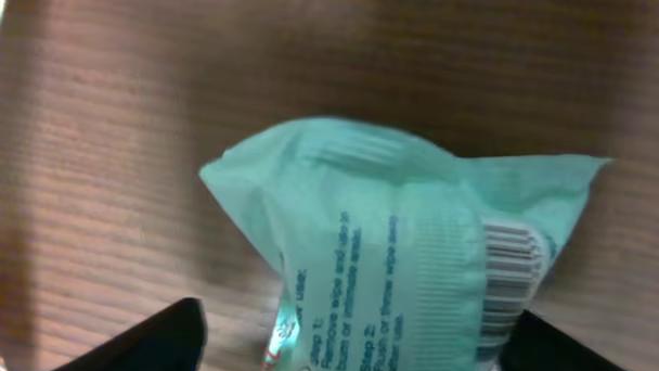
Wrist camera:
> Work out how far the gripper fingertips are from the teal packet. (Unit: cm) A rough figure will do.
5cm
